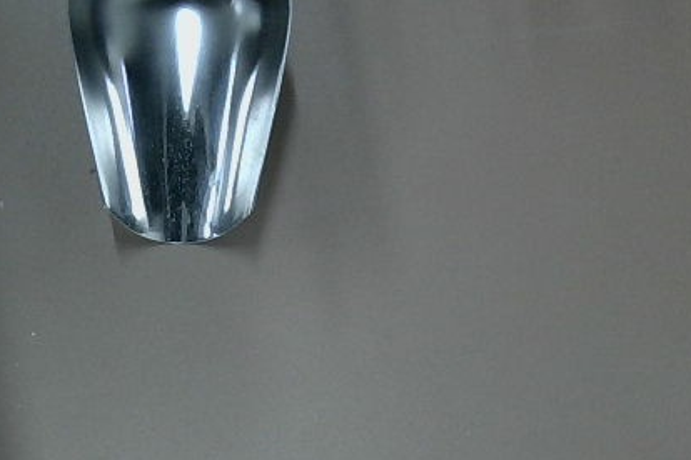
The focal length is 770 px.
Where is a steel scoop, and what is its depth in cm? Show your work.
Pixel: (182, 27)
Opposite edges: (82, 93), (277, 93)
Size in the image = 277 - 82 = 195 px
True size: about 8.7 cm
Distance from the camera = focal length * true size / size in the image = 770 * 8.7 / 195 = 34.4 cm
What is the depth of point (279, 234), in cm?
37.3
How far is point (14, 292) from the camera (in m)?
0.367
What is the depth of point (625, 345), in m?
0.384
